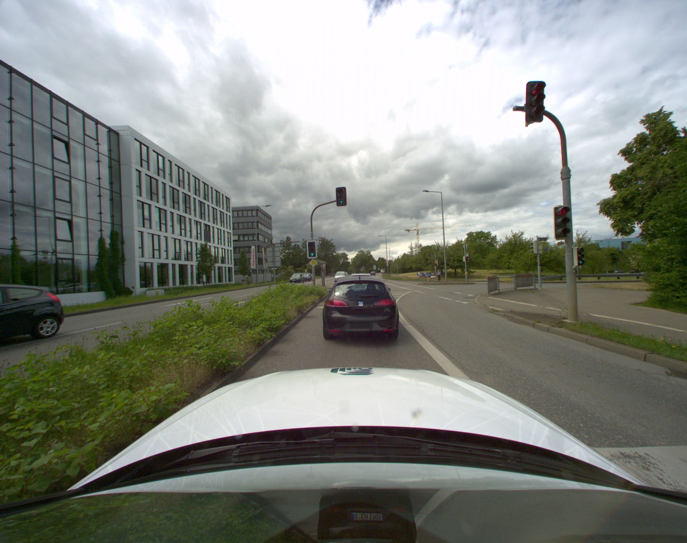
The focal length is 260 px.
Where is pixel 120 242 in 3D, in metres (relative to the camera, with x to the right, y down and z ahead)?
(-25.27, -2.97, 28.57)

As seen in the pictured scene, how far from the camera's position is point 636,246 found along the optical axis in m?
9.99

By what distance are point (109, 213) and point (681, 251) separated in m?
42.7

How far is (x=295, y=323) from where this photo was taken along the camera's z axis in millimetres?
7586

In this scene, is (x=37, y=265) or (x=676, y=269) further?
(x=37, y=265)

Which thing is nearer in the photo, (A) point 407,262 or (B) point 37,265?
(B) point 37,265

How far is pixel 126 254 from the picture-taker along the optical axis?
1124 inches

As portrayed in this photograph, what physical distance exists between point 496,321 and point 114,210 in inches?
1484

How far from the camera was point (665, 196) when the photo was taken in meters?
9.68

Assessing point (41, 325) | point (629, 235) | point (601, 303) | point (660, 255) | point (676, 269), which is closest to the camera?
point (41, 325)

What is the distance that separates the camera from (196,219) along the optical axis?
134 ft

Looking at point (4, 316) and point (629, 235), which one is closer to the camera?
point (4, 316)

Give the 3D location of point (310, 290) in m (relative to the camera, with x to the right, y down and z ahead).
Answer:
(-2.07, 1.12, 13.91)

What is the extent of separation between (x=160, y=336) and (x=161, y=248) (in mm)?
34608

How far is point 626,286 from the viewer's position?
672 inches

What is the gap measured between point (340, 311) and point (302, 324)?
2.64 meters

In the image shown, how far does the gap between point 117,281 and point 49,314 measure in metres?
26.4

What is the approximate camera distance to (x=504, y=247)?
47.4 meters

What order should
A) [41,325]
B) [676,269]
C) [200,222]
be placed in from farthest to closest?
[200,222], [676,269], [41,325]

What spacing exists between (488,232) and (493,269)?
8952 millimetres

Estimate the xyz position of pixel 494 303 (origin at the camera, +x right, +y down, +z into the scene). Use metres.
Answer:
(6.43, 1.45, 11.31)

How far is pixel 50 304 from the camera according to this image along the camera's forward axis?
683 cm

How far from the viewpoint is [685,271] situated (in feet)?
27.6
